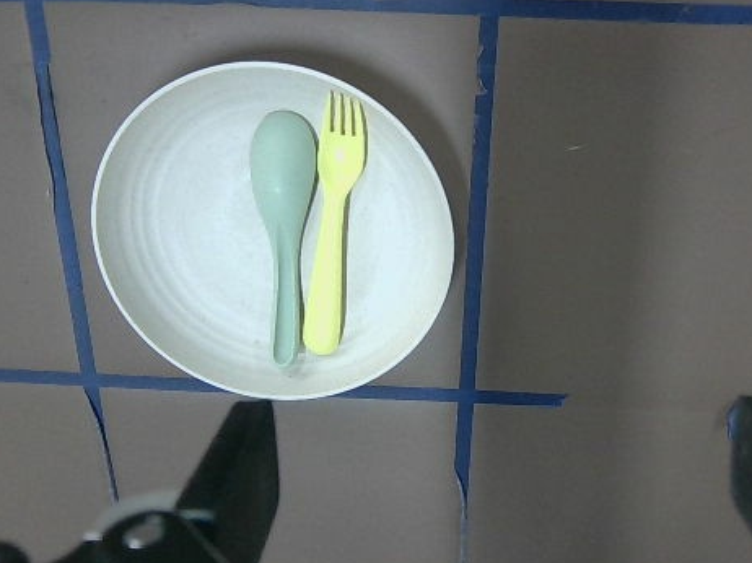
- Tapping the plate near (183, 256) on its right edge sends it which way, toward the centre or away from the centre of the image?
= away from the centre
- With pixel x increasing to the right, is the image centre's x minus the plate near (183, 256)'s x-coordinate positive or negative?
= positive
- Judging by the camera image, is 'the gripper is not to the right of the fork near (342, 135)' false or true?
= false
